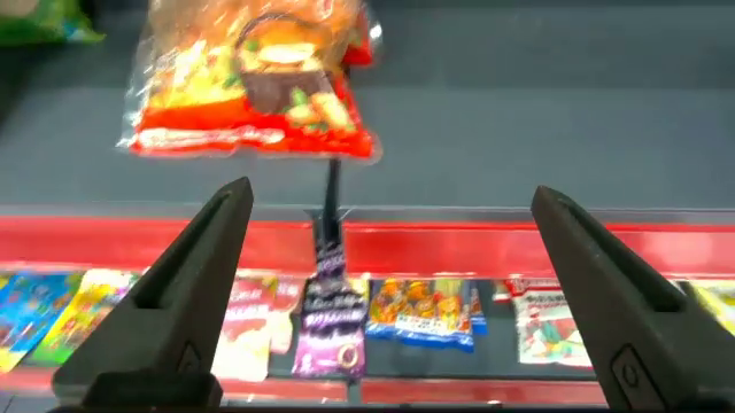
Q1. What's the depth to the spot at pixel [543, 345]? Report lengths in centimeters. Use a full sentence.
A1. The camera sees the spot at pixel [543, 345] at a depth of 56.0 centimeters.

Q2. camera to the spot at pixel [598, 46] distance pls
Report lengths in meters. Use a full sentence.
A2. The spot at pixel [598, 46] sits 0.350 meters from the camera.

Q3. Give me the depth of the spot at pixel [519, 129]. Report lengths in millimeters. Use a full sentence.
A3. Along the camera's viewing axis, the spot at pixel [519, 129] is 285 millimeters out.

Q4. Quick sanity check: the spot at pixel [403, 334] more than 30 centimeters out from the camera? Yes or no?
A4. Yes

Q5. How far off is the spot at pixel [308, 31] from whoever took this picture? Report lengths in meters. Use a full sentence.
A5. From the lens, the spot at pixel [308, 31] is about 0.249 meters away.

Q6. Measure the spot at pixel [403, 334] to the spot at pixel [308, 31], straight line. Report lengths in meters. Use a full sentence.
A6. A straight line from the spot at pixel [403, 334] to the spot at pixel [308, 31] would be 0.452 meters long.

